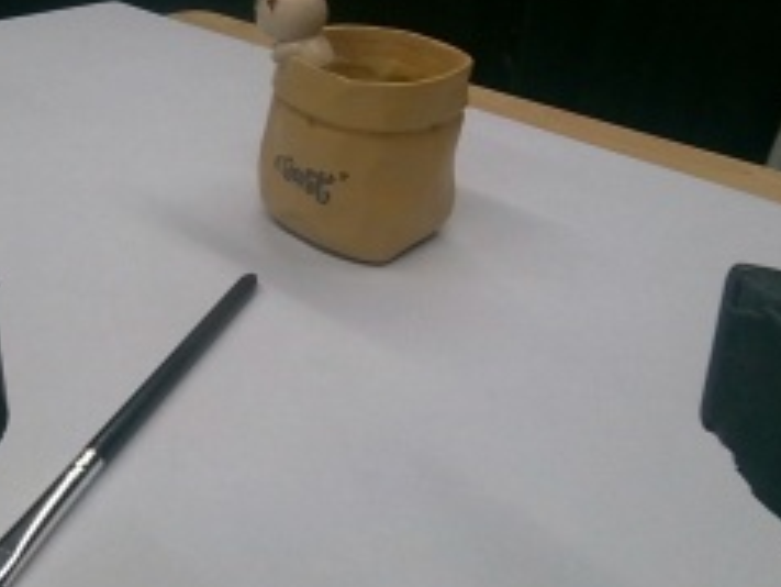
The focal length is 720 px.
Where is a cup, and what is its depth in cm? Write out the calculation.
Pixel: (357, 150)
Edge pixels: (266, 131), (452, 155)
Span in pixels = sqrt((452 - 266)^2 + (155 - 131)^2) = 188 px
Real span ≈ 7.6 cm
Depth = focal length * real span / span in pixels = 720 * 7.6 / 188 = 29.1 cm
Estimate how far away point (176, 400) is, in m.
0.224
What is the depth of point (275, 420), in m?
0.218
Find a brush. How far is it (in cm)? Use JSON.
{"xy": [133, 417], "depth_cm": 21.1}
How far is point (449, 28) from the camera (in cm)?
160.7
